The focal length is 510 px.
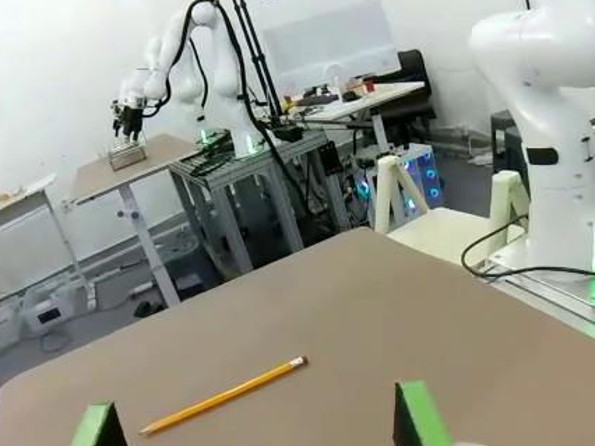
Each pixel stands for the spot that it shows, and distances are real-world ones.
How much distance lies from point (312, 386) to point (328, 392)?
0.068 ft

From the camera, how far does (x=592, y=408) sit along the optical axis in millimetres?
333

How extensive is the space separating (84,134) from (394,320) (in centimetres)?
375.2

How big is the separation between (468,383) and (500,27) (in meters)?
0.495

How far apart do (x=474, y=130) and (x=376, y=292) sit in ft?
11.189

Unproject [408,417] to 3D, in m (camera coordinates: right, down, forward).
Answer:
(0.031, 0.051, 0.127)

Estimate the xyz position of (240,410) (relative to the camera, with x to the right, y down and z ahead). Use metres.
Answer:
(-0.052, 0.177, 0.457)

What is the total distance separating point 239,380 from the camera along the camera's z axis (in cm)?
50.4

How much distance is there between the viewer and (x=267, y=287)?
2.247 feet

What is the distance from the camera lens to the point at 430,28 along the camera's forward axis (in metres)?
3.510

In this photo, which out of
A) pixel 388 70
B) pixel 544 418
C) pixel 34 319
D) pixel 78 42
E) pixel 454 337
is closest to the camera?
pixel 544 418

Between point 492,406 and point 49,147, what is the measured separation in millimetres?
3929

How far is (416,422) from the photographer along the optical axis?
0.121 metres

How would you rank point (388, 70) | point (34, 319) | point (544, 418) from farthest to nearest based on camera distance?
point (34, 319) > point (388, 70) > point (544, 418)

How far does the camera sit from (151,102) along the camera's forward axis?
2252 millimetres

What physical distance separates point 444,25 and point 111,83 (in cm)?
256.0

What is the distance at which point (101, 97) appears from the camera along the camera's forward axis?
3721 mm

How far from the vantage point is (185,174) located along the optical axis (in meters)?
2.475

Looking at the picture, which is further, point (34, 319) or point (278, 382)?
point (34, 319)

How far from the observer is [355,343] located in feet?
1.677

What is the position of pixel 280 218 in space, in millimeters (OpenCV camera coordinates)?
(-83, -21, 2460)

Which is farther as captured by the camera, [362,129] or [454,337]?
[362,129]

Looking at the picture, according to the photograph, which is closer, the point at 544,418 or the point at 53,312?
the point at 544,418
